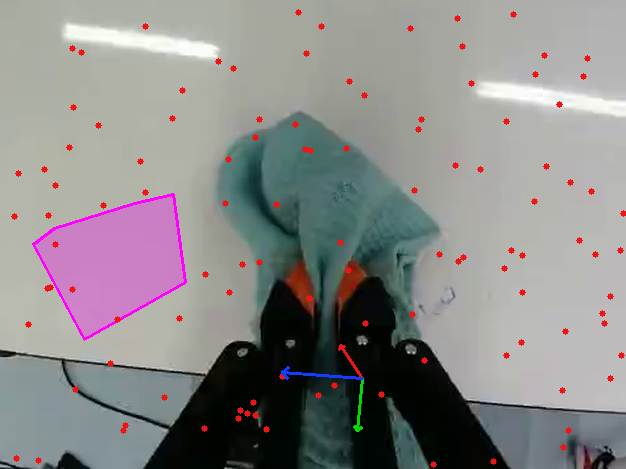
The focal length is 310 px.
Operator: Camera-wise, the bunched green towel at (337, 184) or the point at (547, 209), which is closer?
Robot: bunched green towel at (337, 184)
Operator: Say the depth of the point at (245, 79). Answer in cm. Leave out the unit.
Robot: 24.1
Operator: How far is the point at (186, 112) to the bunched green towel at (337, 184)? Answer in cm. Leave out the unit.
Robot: 14.4
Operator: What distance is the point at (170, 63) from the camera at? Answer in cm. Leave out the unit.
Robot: 24.2
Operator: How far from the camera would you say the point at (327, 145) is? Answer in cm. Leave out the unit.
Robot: 20.1
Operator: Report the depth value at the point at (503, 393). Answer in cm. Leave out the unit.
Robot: 26.1
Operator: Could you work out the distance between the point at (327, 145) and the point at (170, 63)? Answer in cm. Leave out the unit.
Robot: 14.9
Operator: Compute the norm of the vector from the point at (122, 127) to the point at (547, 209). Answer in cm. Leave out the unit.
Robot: 34.5
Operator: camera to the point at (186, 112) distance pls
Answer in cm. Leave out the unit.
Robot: 24.5
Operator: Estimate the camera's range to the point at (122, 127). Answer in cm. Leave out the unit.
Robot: 24.7
